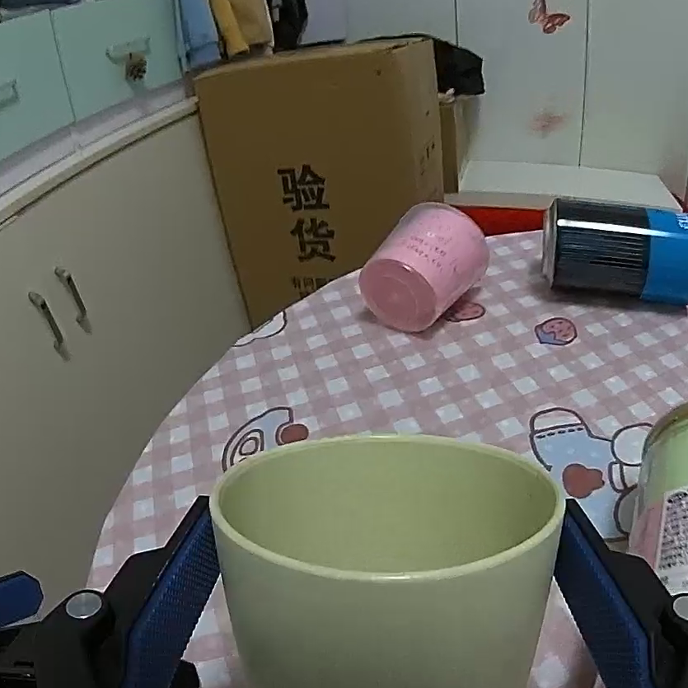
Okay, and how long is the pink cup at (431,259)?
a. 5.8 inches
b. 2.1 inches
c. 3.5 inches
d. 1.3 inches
c
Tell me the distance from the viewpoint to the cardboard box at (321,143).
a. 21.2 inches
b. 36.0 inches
b
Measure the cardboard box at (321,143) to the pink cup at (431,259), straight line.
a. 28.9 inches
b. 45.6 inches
a
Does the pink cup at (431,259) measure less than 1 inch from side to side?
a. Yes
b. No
b
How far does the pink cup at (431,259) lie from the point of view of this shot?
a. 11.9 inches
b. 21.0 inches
a
